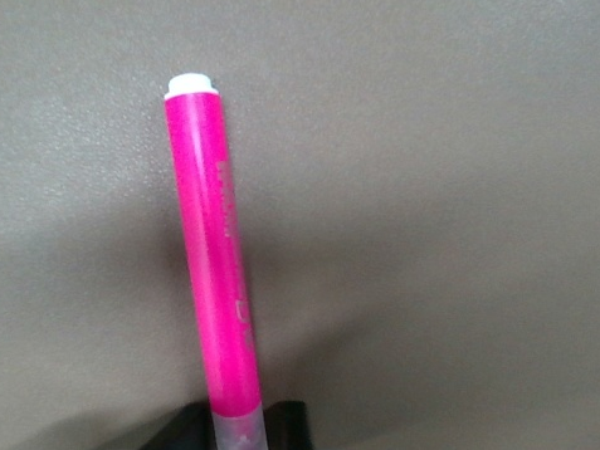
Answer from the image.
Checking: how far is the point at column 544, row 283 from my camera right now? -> 6.2in.
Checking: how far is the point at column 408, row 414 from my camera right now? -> 6.1in.
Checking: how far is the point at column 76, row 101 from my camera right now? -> 5.1in.
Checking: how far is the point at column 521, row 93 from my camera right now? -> 6.0in.
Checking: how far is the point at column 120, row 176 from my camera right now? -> 5.2in.
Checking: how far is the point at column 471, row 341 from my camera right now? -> 6.1in.
